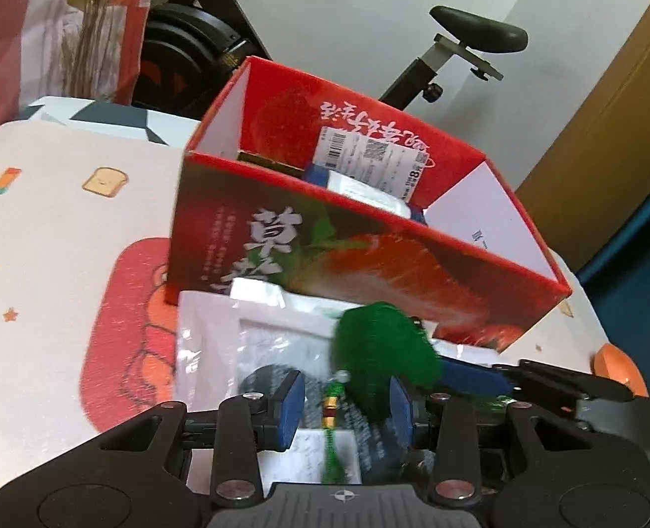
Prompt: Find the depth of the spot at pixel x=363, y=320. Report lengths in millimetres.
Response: ~198 mm.

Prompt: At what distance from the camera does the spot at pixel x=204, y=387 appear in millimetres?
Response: ~177 mm.

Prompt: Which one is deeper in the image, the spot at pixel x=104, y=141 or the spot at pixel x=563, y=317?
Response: The spot at pixel x=563, y=317.

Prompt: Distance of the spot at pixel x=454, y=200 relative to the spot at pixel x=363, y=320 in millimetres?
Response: ~292 mm.

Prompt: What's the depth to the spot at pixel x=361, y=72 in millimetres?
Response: ~1053 mm.

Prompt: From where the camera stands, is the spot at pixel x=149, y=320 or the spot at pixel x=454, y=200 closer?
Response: The spot at pixel x=149, y=320.

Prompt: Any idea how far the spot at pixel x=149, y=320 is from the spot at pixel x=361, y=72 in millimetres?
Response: ~1058 mm.

